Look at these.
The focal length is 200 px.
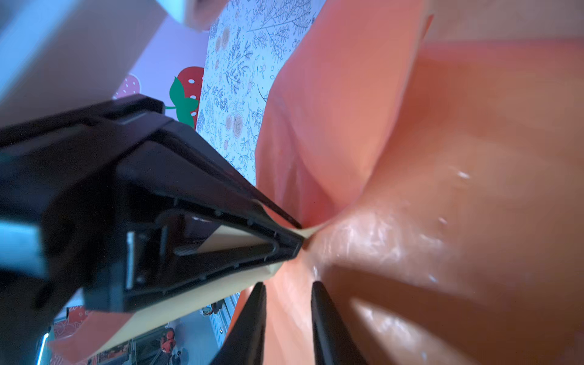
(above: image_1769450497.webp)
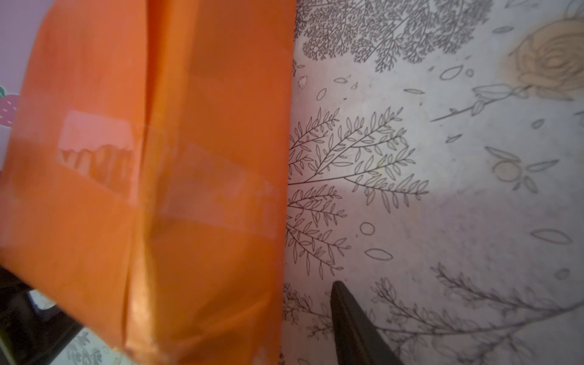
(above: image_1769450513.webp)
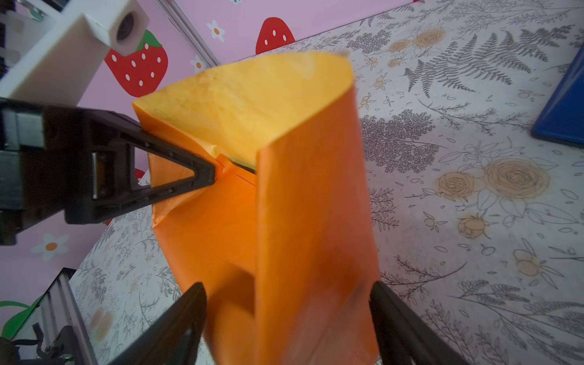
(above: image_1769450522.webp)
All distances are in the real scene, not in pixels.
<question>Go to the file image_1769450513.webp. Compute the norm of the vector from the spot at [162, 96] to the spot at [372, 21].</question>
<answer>113 millimeters</answer>
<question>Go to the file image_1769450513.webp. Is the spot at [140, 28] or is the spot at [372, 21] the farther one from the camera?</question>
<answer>The spot at [372, 21]</answer>
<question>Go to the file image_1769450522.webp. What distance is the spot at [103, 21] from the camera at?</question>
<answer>115 millimeters</answer>
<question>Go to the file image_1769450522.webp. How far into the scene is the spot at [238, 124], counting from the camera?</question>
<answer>128 millimeters</answer>
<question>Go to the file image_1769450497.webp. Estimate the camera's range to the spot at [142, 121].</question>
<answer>84 millimeters</answer>
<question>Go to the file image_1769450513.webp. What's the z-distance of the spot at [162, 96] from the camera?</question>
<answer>56 millimeters</answer>
